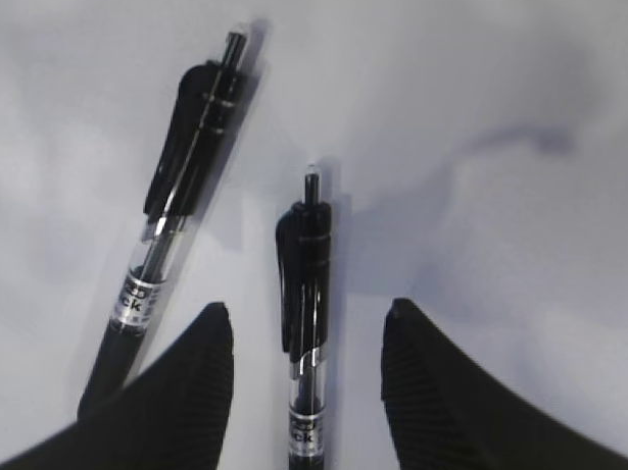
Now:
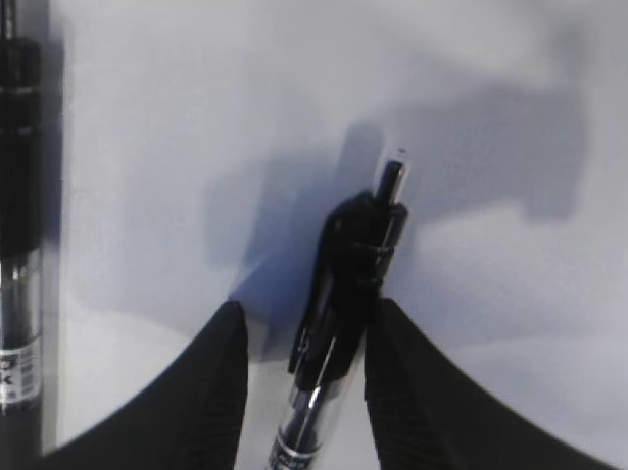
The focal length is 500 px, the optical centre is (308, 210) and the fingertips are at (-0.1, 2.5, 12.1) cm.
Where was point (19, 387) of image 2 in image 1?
[142, 315]
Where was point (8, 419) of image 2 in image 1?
[121, 338]
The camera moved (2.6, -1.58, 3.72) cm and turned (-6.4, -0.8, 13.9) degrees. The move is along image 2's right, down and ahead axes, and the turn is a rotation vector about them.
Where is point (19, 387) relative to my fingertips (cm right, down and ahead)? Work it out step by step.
Match in image 1: (142, 315)
Lens distortion: small
With the camera's turn undone = (142, 315) rotated by (6.4, 0.8, -13.9) degrees = (176, 293)
Parallax in x = 176 - 19 = 157 px
Pixels from centre = 176 - 308 = -132 px
Depth = (focal length * move right - pixels from centre * move ahead) / parallax = (500 * 2.6 - (-132) * 3.72) / 157 = (1300 - (-491.04)) / 157 = 1791.04 / 157 = 11.4 cm
Right of the camera = (x - centre x) * depth / focal length = (19 - 308) * 11.4 / 500 = -6.6 cm
Down from the camera = (y - centre y) * depth / focal length = (387 - 210) * 11.4 / 500 = 4.0 cm
Offset = (right, down, depth) - fingertips = (-6.6, 4.0, 11.4) - (-0.1, 2.5, 12.1) = (-6.5, 1.5, -0.7) cm
Would the fingertips close on that exact spot? no
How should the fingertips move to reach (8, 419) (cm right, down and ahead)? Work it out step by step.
Match in image 1: (121, 338)
Lens distortion: small
With the camera's turn undone = (121, 338) rotated by (6.4, 0.8, -13.9) degrees = (162, 319)
Parallax in x = 162 - 8 = 154 px
Pixels from centre = 162 - 308 = -146 px
Depth = (focal length * move right - pixels from centre * move ahead) / parallax = (500 * 2.6 - (-146) * 3.72) / 154 = (1300 - (-543.12)) / 154 = 1843.12 / 154 = 12.0 cm
Right of the camera = (x - centre x) * depth / focal length = (8 - 308) * 12.0 / 500 = -7.2 cm
Down from the camera = (y - centre y) * depth / focal length = (419 - 210) * 12.0 / 500 = 5.0 cm
Offset = (right, down, depth) - fingertips = (-7.2, 5.0, 12.0) - (-0.1, 2.5, 12.1) = (-7.1, 2.5, -0.1) cm
Would the fingertips close on that exact spot? no
